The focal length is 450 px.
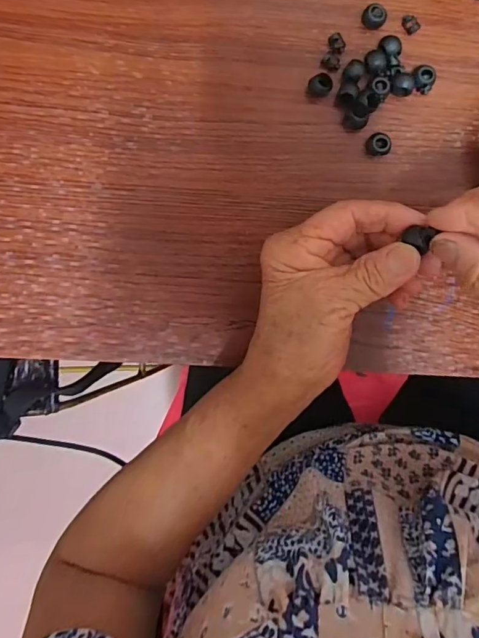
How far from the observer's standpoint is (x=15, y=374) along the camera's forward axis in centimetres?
52.1

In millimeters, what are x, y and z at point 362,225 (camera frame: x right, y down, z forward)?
(67, -52, 230)

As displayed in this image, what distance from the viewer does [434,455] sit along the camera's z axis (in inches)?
14.03

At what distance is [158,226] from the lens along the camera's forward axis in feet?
0.957

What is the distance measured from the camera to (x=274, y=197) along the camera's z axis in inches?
11.15

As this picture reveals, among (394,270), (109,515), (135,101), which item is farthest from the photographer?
(109,515)

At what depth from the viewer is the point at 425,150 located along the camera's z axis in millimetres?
270

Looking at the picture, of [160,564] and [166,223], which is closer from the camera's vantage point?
[166,223]

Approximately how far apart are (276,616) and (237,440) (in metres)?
0.079

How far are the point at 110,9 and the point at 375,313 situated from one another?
10.42 inches

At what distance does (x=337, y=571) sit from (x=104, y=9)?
356mm

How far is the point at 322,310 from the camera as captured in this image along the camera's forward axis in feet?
0.742

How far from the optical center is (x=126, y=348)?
0.306 meters

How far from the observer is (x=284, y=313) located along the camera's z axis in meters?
0.233

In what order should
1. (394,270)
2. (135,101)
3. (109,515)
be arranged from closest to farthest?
(394,270), (135,101), (109,515)

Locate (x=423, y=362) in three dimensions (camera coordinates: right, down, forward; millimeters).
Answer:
(124, 24, 300)

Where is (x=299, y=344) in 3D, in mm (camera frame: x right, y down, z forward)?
(32, 9, 232)

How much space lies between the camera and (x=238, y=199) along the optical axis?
0.934 feet

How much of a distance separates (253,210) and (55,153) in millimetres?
131

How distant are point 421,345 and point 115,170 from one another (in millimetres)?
231

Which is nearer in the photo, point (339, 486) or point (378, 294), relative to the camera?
point (378, 294)

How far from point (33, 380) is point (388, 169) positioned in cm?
42.3
